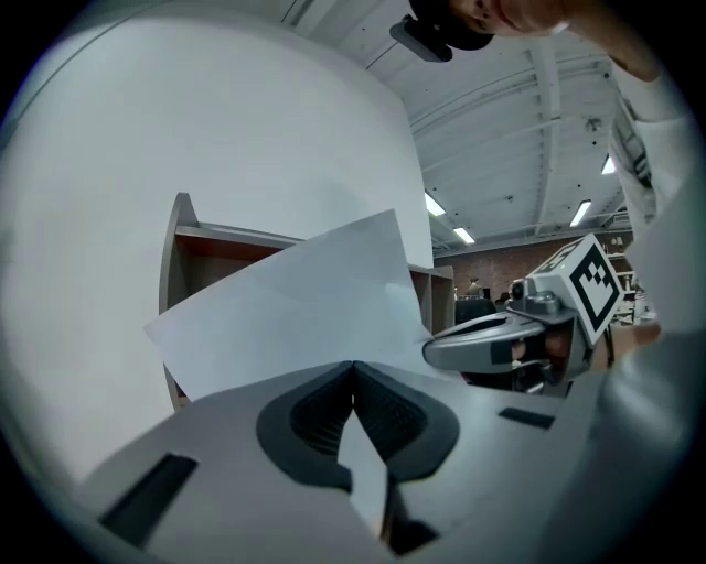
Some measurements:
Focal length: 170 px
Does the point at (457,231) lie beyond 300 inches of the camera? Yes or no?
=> no
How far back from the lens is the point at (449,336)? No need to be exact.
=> Maybe 15 centimetres.
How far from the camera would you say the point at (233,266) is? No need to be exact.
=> Looks like 29 centimetres.
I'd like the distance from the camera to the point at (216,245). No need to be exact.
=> 20 centimetres.
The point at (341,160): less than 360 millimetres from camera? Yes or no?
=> no
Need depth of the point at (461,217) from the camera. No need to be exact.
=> Looks like 322 centimetres.
